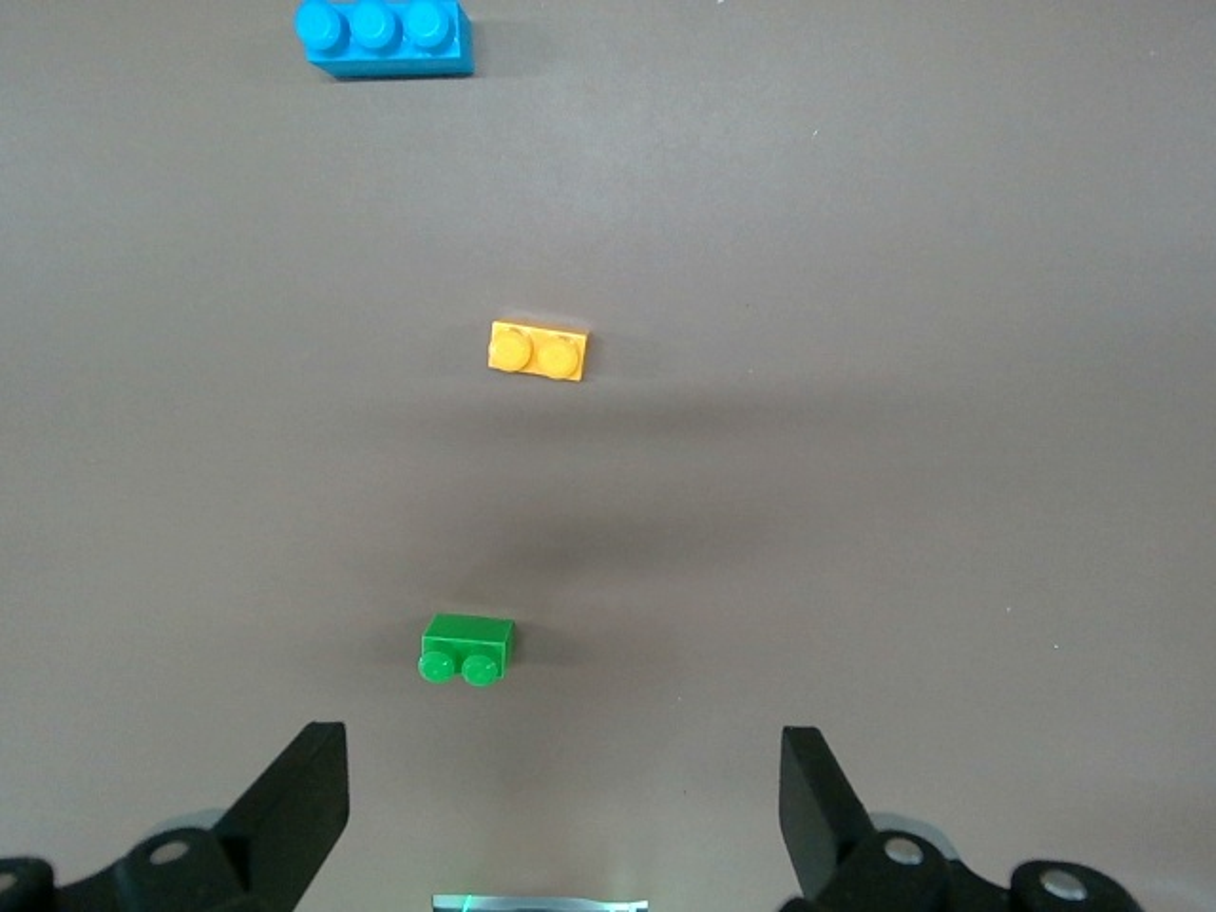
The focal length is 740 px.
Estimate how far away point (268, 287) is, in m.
0.51
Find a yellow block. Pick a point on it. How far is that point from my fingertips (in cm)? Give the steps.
Where the fingertips would meet: pixel (567, 742), depth ≈ 16.4 cm
Yellow block: pixel (551, 352), depth ≈ 48.1 cm
Ahead = object depth - fingertip depth = 48.1 - 16.4 = 31.7 cm
Right of the fingertips ≈ -3.0 cm
Down from the fingertips ≈ -13.5 cm
Total distance = √(ahead² + right² + down²) = √(31.7² + (-3.0)² + (-13.5)²) = 34.6 cm
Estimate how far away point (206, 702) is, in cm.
60.5
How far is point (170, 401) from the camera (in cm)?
53.7
